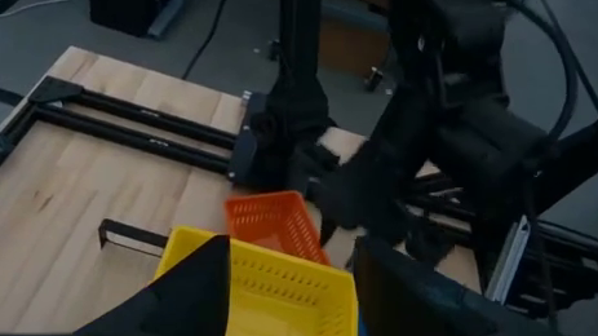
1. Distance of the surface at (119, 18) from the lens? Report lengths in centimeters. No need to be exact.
209 centimeters
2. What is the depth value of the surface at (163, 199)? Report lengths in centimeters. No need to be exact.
58 centimeters
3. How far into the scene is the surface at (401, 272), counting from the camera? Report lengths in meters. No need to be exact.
0.08 meters
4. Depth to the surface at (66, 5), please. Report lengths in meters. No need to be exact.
2.15 meters
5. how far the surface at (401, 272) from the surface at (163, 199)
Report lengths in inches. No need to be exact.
21 inches
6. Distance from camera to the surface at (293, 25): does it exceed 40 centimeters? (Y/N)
Y
